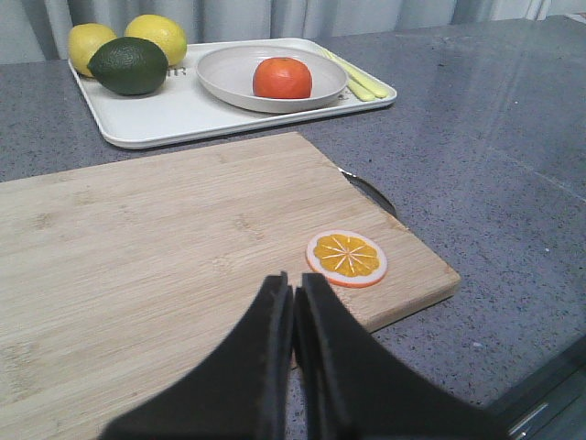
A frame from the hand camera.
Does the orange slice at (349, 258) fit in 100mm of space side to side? Yes
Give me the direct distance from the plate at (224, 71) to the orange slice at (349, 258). 411mm
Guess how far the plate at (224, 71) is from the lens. 635mm
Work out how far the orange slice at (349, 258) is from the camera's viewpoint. 317mm
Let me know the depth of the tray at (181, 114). 519mm
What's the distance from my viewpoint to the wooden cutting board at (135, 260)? 303mm
